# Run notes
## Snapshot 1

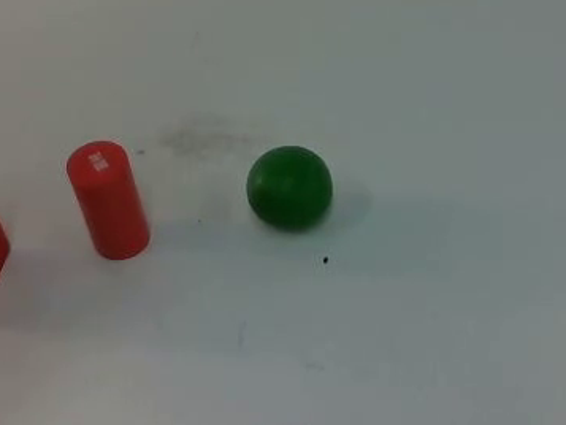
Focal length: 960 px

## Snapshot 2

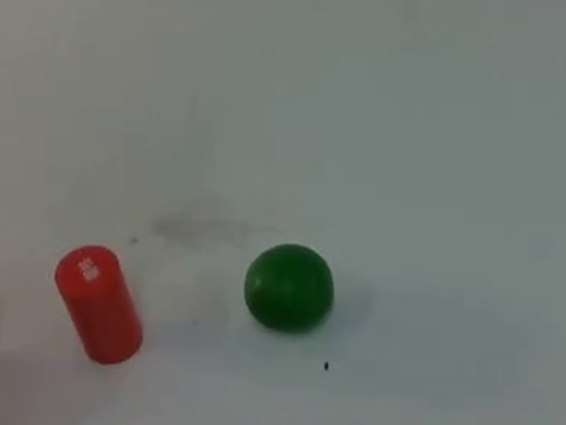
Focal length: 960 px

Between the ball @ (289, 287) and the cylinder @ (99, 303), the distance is 89 mm.
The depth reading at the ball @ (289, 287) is 466 mm.
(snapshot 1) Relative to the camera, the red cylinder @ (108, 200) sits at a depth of 473 mm.
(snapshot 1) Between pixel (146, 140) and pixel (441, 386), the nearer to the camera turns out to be pixel (441, 386).
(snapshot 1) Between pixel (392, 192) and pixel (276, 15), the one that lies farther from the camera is pixel (276, 15).
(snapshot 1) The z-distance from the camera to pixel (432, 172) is 534 mm.
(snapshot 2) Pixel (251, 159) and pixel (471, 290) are 156 mm apart.
